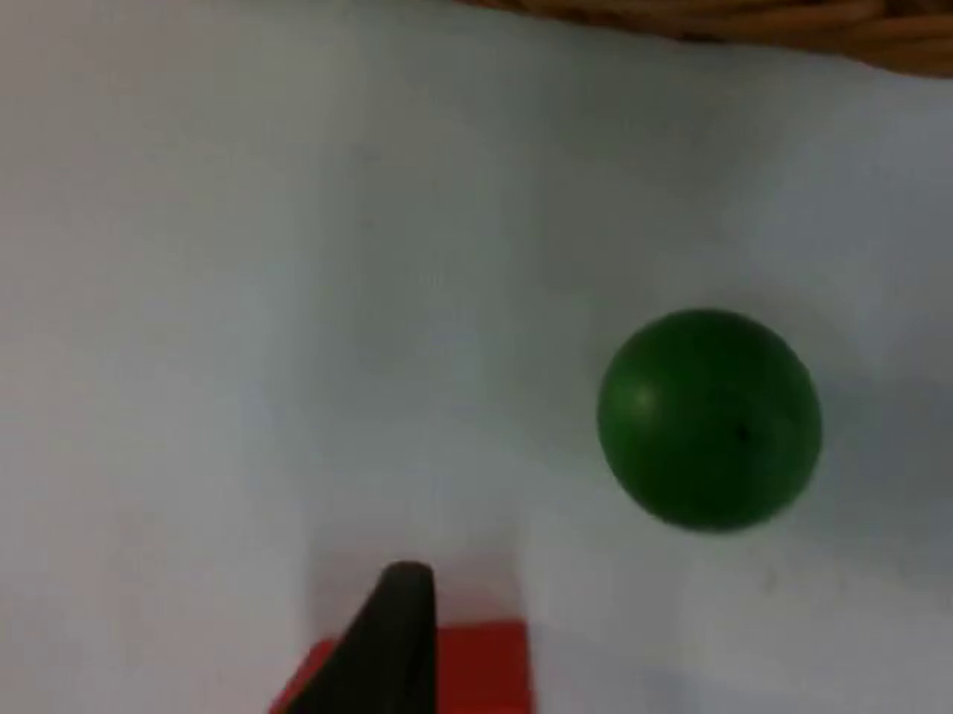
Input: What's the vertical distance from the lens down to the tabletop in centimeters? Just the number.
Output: 20.9
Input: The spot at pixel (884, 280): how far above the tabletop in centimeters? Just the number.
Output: 0.0
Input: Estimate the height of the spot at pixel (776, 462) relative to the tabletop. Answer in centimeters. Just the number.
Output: 3.8
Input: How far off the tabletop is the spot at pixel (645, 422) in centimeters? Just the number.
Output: 3.6
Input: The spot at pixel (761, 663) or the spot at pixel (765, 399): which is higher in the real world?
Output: spot at pixel (765, 399)
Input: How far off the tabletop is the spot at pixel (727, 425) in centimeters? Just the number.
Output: 4.1
